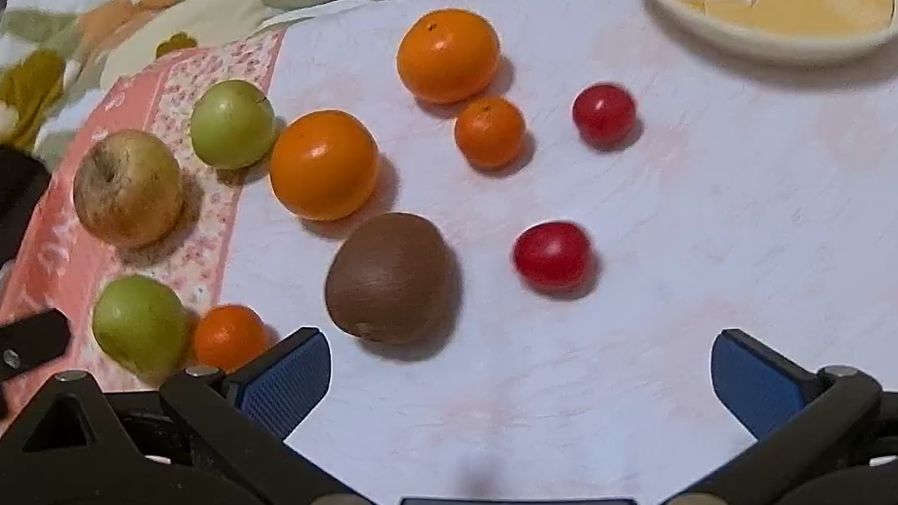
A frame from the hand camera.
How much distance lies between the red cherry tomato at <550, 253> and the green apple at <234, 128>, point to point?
About 20.0 cm.

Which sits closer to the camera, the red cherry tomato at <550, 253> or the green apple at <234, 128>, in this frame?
The red cherry tomato, it seems.

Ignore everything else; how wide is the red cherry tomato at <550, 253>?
Close to 3.3 cm.

